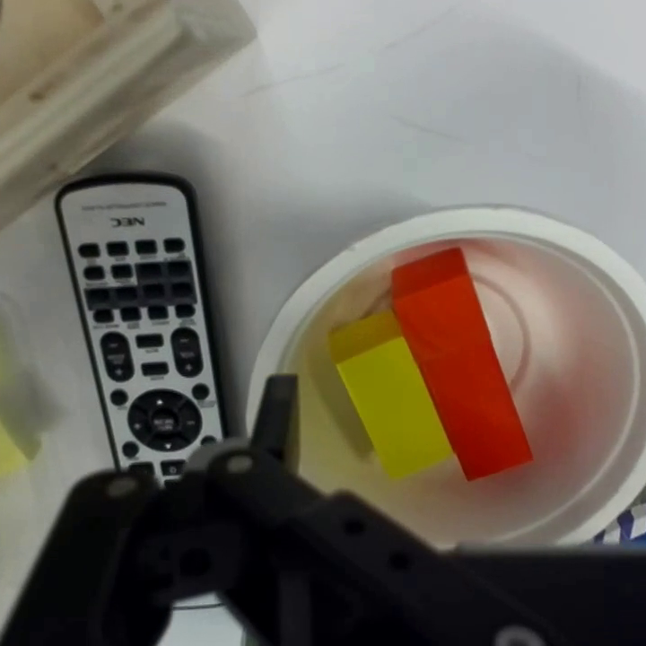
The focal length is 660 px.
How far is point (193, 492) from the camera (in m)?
0.11
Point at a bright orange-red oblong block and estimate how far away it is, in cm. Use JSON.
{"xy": [462, 368], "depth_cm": 25.2}
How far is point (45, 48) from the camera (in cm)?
11.6
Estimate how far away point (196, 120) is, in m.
0.25
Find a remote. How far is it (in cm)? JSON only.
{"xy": [139, 314], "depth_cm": 25.5}
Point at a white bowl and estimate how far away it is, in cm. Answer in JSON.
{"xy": [592, 376], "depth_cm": 26.1}
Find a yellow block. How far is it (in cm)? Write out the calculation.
Position in the image: (395, 399)
Opposite edges: (356, 322), (423, 469)
Size in the image = sqrt((423 - 356)^2 + (469 - 322)^2) = 162 px
True size ≈ 6.7 cm
Depth = focal length * true size / size in the image = 660 * 6.7 / 162 = 27.3 cm
